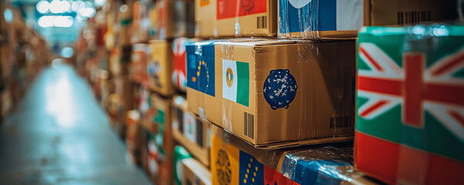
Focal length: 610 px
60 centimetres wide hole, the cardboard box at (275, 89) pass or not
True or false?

true

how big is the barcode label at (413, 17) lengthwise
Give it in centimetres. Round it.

approx. 9 centimetres

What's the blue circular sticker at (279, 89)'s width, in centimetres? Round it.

approx. 11 centimetres

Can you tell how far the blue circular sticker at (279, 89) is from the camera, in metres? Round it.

approx. 1.70 metres

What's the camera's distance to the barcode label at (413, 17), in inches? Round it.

approx. 62 inches

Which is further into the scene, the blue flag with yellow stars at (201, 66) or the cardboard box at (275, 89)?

the blue flag with yellow stars

